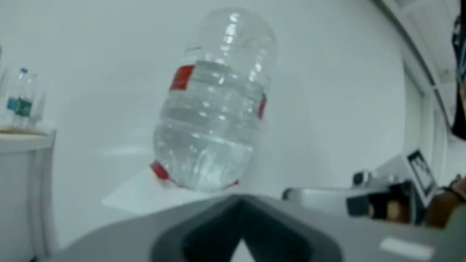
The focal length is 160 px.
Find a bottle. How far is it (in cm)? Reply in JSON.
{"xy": [207, 128], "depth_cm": 30.2}
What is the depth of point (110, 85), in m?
0.484
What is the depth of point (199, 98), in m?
0.296
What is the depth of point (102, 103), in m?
0.470
